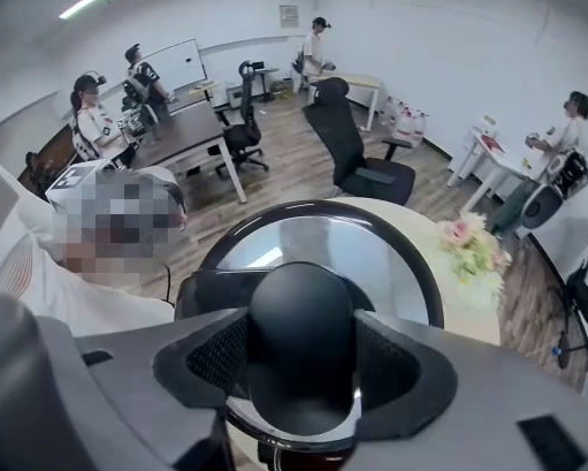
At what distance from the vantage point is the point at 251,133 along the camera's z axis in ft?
5.34

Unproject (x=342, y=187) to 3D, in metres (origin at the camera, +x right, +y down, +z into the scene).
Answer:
(0.373, -0.373, 1.274)

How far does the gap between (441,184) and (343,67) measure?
329.6cm

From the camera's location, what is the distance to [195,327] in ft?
0.23

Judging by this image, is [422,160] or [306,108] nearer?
[306,108]

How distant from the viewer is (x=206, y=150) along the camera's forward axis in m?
2.42

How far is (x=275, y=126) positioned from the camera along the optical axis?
8.831 ft

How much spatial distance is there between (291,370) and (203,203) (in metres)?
2.04

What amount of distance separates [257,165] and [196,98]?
277.7cm

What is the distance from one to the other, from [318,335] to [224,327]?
4.6 centimetres

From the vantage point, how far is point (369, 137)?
7.845 feet

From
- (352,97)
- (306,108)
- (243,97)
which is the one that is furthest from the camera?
(352,97)

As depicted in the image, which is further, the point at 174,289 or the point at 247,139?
the point at 247,139

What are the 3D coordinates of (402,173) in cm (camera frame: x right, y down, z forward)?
(86.6, -49.4, 119.2)

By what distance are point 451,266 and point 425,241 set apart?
14.5 cm

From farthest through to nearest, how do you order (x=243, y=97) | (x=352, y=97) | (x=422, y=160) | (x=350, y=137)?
(x=352, y=97) → (x=422, y=160) → (x=243, y=97) → (x=350, y=137)

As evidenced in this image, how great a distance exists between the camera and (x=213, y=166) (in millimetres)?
2164

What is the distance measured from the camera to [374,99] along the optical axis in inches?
80.20

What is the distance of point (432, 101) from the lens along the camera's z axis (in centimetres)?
176.6

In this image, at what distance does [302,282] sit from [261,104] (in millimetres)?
4638

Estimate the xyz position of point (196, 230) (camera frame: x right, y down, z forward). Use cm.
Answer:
(-97.5, -3.9, 160.9)

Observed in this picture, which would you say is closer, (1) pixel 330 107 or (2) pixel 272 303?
(2) pixel 272 303

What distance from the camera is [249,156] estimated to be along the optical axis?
2044 mm
